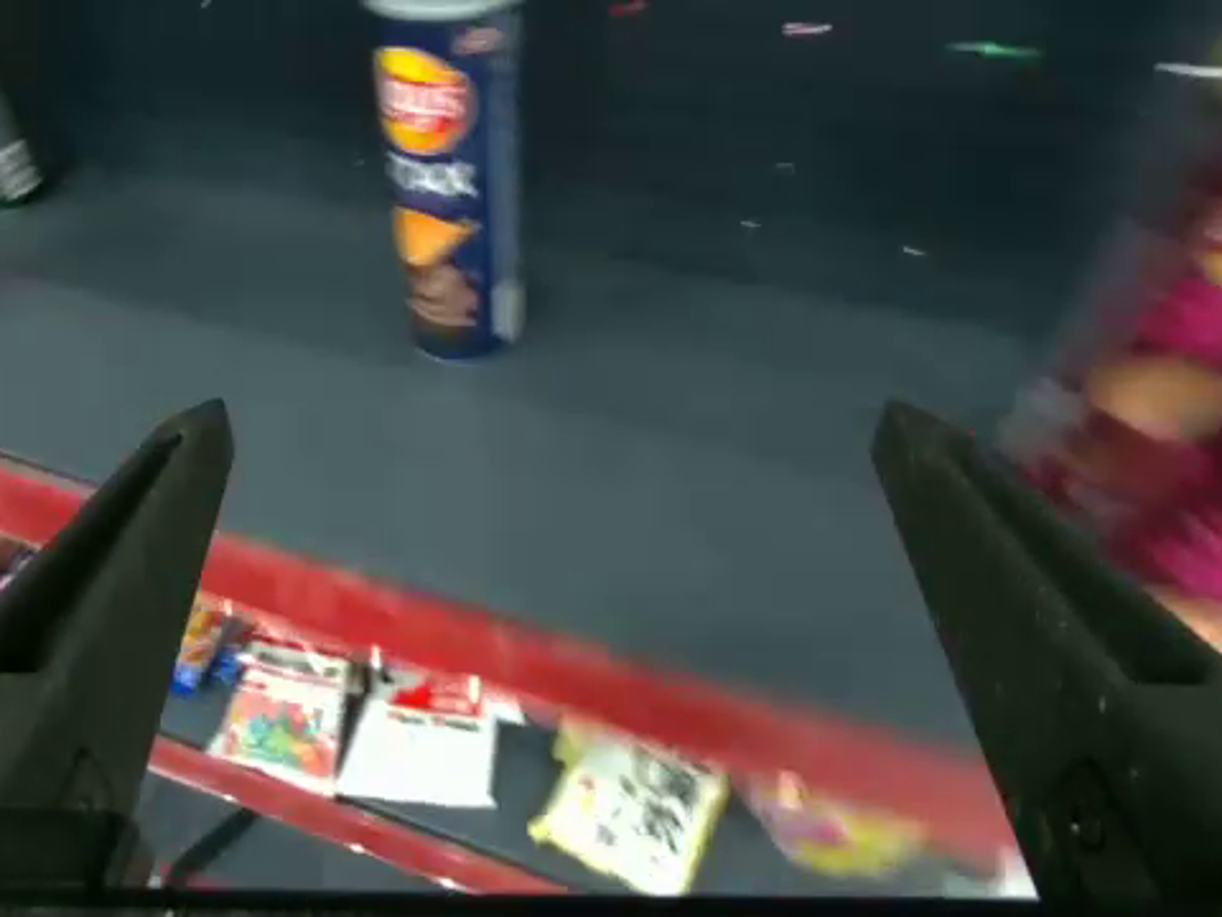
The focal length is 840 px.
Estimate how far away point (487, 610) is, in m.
0.387
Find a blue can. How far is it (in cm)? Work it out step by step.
Position in the image: (444, 189)
Edge pixels: (389, 179), (519, 178)
Apparent size = √((519 − 389)² + (179 − 178)²) = 130 px
Actual size ≈ 6.5 cm
Distance from the camera = focal length × actual size ÷ apparent size = 840 × 6.5 ÷ 130 = 42.0 cm
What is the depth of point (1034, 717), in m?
0.087
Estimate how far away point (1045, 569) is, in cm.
9.2
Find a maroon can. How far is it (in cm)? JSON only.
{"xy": [1200, 383], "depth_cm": 35.0}
